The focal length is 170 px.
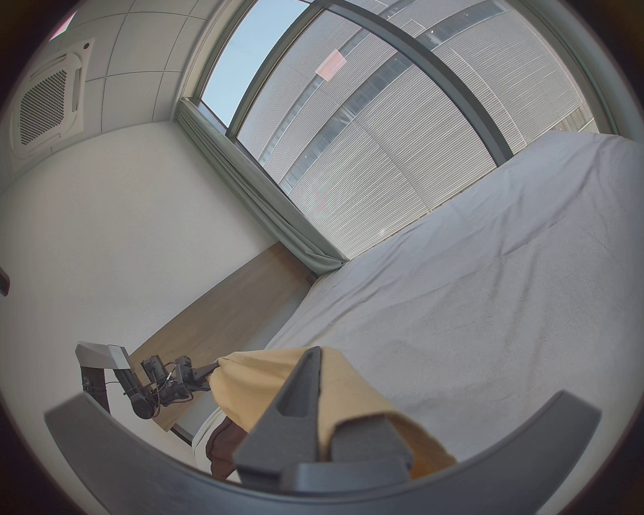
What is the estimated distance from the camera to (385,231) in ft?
3.917

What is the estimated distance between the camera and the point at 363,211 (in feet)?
3.936

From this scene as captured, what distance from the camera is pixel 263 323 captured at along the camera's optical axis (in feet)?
3.475

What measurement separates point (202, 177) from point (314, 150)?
1.060m

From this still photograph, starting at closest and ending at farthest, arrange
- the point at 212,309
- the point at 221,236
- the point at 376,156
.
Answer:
the point at 212,309 → the point at 376,156 → the point at 221,236

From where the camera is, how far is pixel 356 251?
53.38 inches

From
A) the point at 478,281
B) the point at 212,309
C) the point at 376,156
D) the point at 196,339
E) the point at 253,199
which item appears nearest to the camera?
the point at 478,281

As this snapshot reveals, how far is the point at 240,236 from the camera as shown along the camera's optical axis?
51.91 inches

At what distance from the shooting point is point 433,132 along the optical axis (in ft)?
2.575

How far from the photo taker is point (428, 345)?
29.5cm

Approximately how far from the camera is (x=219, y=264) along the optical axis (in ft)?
3.608

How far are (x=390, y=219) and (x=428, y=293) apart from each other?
0.832 metres

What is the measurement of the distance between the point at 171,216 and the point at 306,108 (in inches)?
49.09

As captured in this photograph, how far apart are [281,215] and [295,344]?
96.0cm

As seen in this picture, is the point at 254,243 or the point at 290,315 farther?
the point at 254,243

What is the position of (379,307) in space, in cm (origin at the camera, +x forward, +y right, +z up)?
(53.9, 18.8, -16.1)

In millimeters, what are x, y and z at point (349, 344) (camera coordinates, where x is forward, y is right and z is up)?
(482, 83, -260)

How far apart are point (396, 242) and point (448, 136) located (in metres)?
0.745

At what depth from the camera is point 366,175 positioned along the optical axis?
3.550ft

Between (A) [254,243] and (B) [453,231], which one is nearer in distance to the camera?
(B) [453,231]

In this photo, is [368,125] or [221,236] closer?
[368,125]

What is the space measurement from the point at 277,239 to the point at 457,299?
4.275 feet

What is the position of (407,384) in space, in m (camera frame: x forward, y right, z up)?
(0.255, 0.157, -0.232)
